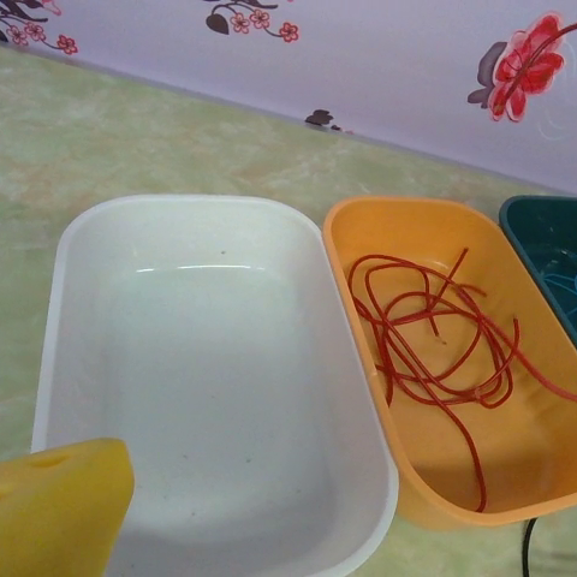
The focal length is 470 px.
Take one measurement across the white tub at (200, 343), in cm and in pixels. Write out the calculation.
Actual size ≈ 16.1 cm
Opposite edges: (39, 386), (367, 386)
Size in pixels = 367 − 39 = 328 px
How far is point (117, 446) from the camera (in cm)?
8.9
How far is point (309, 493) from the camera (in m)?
0.281
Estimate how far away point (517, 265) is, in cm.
37.6
